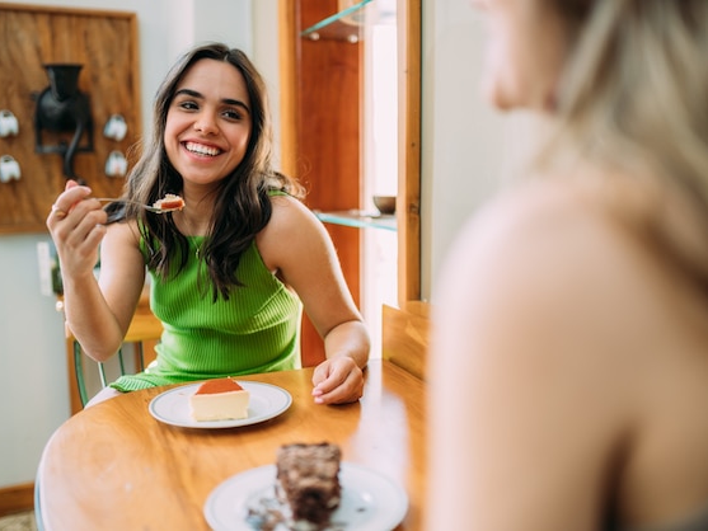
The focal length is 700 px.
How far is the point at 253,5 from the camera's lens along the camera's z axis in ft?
9.37

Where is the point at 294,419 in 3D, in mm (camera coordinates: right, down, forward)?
(-104, 268, 1220)

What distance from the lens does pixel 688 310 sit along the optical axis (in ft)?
1.32

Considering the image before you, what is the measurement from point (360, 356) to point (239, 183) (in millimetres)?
594

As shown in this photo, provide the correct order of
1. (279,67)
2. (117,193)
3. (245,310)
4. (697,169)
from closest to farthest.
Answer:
(697,169) < (245,310) < (279,67) < (117,193)

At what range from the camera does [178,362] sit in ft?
5.79

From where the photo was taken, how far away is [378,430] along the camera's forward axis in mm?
1160

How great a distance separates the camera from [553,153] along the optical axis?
0.45 metres

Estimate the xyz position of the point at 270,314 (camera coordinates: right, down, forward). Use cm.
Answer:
(-21, 12, 179)

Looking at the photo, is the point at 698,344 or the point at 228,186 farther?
the point at 228,186

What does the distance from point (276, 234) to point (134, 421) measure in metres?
0.67

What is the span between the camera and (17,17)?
2.73 meters

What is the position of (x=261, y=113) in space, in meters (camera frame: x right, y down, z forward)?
(-0.24, -0.40, 1.85)

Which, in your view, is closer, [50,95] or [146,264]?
[146,264]

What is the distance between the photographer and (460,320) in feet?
1.41

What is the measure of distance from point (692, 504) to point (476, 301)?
179 millimetres

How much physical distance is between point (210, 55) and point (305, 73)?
539 mm

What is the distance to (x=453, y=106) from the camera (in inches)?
56.4

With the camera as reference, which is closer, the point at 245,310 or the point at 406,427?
the point at 406,427

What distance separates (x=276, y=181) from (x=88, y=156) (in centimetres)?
129

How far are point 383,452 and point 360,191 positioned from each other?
1398 mm

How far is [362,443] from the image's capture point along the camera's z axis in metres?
1.10

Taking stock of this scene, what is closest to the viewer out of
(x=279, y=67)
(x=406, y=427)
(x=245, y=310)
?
(x=406, y=427)
